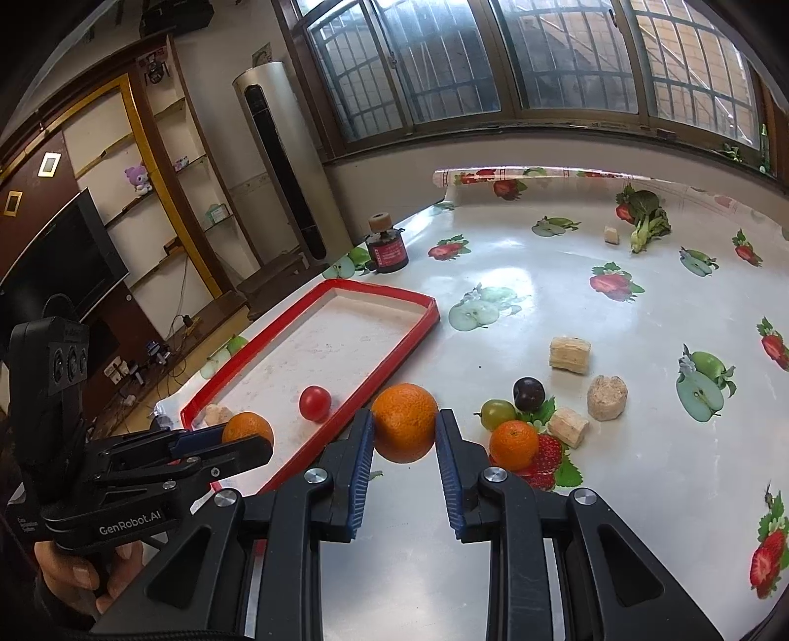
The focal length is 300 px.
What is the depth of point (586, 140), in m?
0.86
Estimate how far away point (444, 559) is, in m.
0.16
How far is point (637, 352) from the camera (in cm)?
23.0
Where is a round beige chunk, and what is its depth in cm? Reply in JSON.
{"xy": [606, 397], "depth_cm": 18.7}
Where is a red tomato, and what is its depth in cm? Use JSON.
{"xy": [316, 401], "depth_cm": 27.2}
